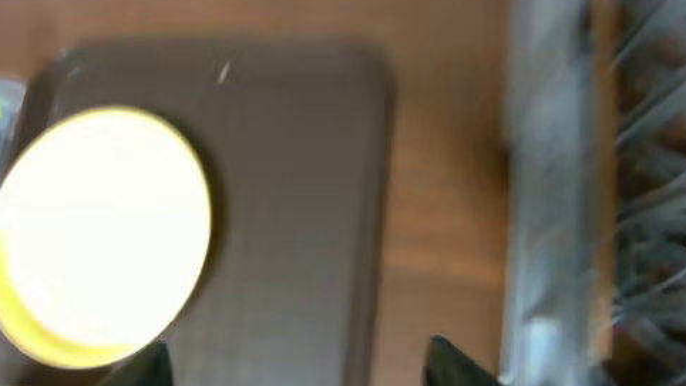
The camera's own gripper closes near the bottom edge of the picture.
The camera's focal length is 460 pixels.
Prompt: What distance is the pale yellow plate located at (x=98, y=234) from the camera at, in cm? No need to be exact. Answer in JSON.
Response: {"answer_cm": 35}

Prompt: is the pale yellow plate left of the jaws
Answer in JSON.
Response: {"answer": true}

